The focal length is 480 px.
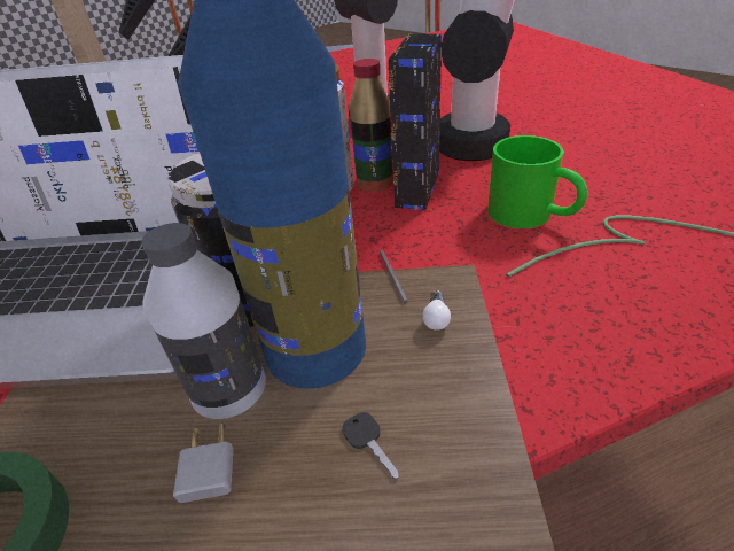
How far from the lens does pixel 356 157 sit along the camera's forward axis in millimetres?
603

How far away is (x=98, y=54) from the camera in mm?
1835

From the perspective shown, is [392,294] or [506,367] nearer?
[506,367]

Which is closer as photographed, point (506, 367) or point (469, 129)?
point (506, 367)

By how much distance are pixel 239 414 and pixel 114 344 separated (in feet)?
0.466

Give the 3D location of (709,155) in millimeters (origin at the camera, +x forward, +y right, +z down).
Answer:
(629, 445, -156)

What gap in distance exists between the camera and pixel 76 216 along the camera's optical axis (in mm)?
541

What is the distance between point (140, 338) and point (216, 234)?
13.3 cm

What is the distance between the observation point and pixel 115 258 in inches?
20.70

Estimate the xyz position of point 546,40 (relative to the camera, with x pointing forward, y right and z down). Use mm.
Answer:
(1077, 399, -522)

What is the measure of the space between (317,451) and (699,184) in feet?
1.785

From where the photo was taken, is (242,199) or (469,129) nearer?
(242,199)

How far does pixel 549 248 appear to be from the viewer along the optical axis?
19.86 inches

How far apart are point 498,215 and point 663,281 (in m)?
0.174

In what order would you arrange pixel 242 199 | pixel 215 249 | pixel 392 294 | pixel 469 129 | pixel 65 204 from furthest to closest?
pixel 469 129 > pixel 65 204 > pixel 392 294 > pixel 215 249 > pixel 242 199

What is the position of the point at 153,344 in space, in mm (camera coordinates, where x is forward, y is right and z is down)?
(422, -187, 61)

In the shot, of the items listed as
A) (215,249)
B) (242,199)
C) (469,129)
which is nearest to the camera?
(242,199)

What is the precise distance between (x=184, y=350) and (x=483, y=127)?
501mm

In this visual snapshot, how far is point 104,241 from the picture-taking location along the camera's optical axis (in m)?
0.556

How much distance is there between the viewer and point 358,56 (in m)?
0.712

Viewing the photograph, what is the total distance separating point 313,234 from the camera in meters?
0.300

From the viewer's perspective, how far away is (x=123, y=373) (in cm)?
40.1

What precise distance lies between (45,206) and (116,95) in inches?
6.27
